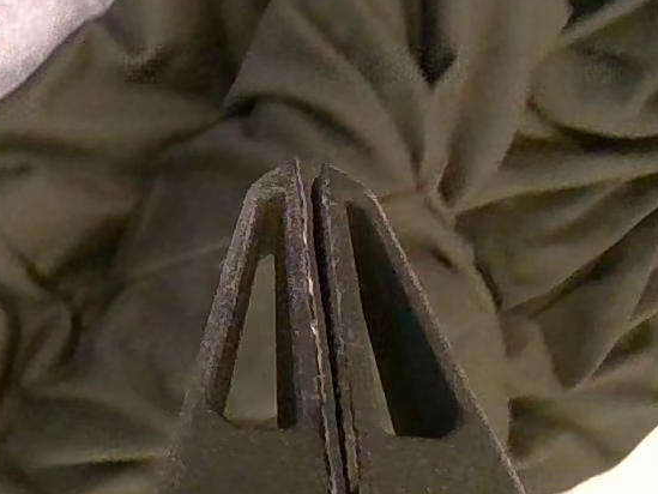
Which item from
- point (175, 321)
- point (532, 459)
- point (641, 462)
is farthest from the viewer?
point (641, 462)

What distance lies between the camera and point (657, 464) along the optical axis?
0.356m

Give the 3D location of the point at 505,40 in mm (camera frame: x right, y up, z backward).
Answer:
(42, 50, -192)

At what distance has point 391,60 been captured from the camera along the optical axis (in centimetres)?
17.6

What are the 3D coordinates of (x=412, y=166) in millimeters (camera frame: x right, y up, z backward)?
(19, 19, -182)

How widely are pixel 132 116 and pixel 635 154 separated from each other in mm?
163

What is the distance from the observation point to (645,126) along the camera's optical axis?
0.258m

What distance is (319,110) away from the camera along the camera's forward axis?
0.594ft

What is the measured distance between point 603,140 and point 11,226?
186 millimetres

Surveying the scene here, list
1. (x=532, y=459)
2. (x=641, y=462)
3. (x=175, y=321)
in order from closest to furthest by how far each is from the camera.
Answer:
(x=175, y=321) → (x=532, y=459) → (x=641, y=462)

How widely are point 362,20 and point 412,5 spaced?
14 mm

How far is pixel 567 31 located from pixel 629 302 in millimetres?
112

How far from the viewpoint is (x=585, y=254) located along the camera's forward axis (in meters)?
0.282

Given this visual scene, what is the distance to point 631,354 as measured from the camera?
295 mm

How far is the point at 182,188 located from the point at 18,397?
0.064m

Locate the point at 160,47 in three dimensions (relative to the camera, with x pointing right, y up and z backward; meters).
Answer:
(-0.045, 0.054, -0.204)

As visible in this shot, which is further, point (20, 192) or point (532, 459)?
point (532, 459)

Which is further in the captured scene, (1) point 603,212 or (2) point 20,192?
(1) point 603,212

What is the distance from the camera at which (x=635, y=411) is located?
0.973ft

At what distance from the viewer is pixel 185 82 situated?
0.693ft

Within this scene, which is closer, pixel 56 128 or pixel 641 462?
pixel 56 128

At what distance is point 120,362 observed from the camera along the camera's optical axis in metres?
0.179

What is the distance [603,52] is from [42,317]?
0.177 m
